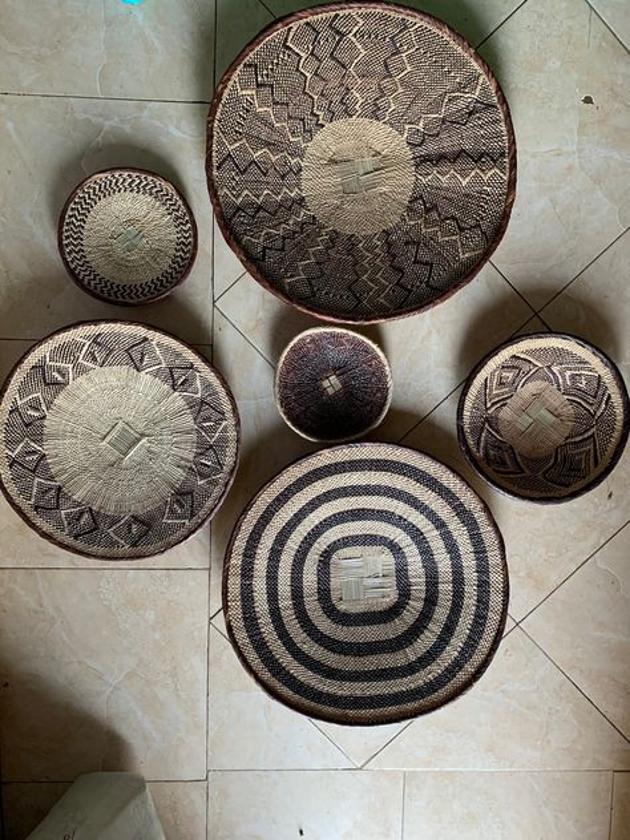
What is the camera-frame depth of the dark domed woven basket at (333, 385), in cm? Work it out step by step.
Edge pixels: (333, 327), (333, 444)
Real size across the view ≈ 25.2 cm
Size in the image = 444 - 327 = 117 px
Focal length ≈ 750 px
Depth = focal length × real size / size in the image = 750 × 25.2 / 117 = 161.5 cm
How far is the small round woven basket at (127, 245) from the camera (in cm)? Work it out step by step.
Edge pixels: (57, 237), (198, 237)
Real size across the view ≈ 29.8 cm
Size in the image = 198 - 57 = 141 px
Depth = focal length × real size / size in the image = 750 × 29.8 / 141 = 158.5 cm
